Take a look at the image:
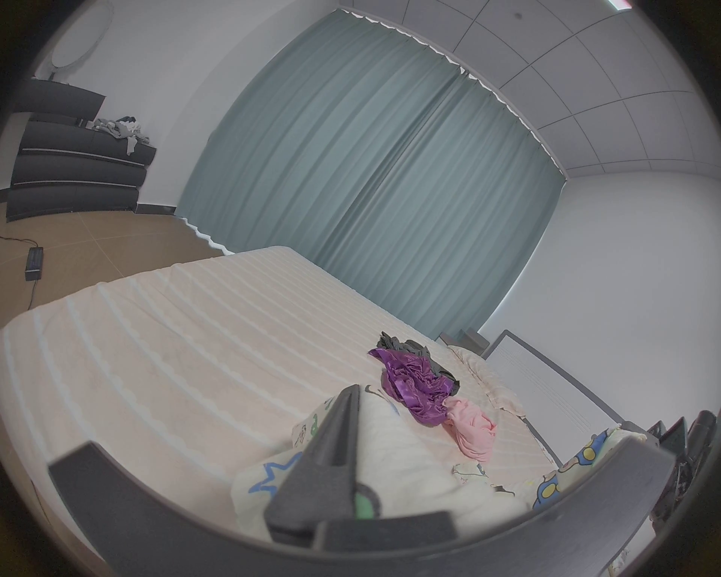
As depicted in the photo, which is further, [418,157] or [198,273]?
[418,157]

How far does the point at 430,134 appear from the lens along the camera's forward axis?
133.9 cm

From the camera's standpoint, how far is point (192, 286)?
387mm

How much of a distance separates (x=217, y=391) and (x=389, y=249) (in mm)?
1511

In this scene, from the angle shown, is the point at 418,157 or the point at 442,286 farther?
the point at 442,286

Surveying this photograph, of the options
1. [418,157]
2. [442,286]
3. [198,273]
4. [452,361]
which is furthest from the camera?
[442,286]

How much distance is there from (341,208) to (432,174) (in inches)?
32.38

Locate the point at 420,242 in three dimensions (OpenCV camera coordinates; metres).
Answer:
(0.520, -0.382, 1.587)

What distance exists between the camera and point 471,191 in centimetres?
147.8

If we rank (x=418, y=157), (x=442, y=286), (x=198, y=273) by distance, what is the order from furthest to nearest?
(x=442, y=286) > (x=418, y=157) > (x=198, y=273)

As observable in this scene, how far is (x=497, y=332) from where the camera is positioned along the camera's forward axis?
5.356ft

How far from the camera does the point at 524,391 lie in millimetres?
1050

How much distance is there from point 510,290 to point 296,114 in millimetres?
2653

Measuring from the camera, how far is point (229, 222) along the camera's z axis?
4.955 ft

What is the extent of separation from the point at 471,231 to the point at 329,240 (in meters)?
1.265

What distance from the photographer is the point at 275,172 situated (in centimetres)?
141.1

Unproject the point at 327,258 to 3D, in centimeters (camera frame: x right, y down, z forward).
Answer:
(-26.4, -24.6, 159.2)

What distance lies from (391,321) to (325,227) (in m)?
0.912

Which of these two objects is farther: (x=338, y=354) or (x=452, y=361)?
(x=452, y=361)

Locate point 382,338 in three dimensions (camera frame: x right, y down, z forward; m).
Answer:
(0.099, 0.222, 0.836)

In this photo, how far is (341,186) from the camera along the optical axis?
1.458 meters

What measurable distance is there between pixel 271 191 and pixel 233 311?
141.9cm

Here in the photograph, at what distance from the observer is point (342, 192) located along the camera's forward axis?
4.831 ft
